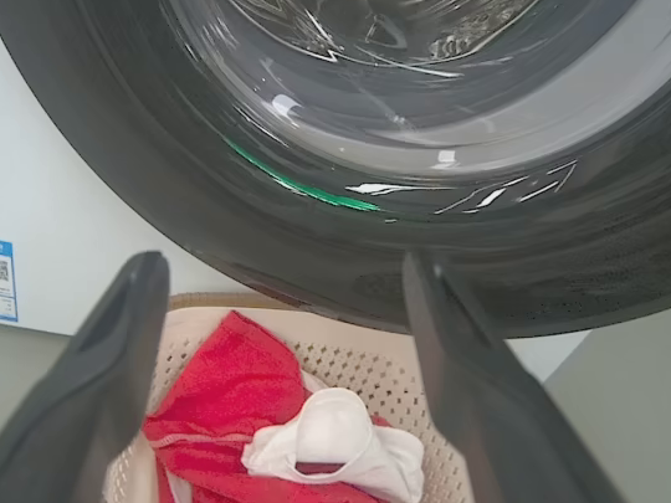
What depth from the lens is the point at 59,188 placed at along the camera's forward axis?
40.6 cm

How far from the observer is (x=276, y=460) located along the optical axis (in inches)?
17.89

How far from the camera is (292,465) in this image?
46.0cm

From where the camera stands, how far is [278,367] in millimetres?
506

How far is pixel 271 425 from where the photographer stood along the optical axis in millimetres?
489

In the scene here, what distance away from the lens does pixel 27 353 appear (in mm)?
522

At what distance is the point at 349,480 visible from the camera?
459 millimetres

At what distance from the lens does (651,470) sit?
70.6 centimetres

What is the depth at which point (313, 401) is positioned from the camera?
0.472 meters
